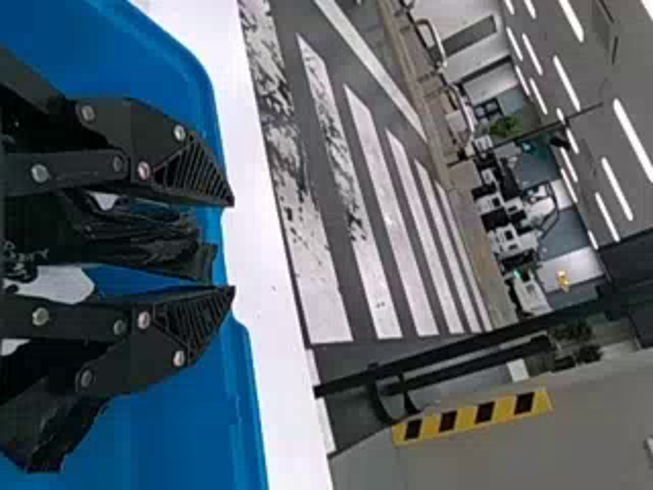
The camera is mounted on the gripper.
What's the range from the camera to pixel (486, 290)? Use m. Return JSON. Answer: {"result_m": 6.57}
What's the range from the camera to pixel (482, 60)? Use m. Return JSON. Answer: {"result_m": 8.55}
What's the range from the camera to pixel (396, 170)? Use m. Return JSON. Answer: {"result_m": 4.45}
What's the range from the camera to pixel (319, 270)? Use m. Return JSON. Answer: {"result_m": 2.23}
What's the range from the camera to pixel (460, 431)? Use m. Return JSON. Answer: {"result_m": 2.07}
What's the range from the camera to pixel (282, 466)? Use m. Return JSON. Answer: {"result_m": 0.37}
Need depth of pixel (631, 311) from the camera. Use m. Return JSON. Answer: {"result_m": 1.22}
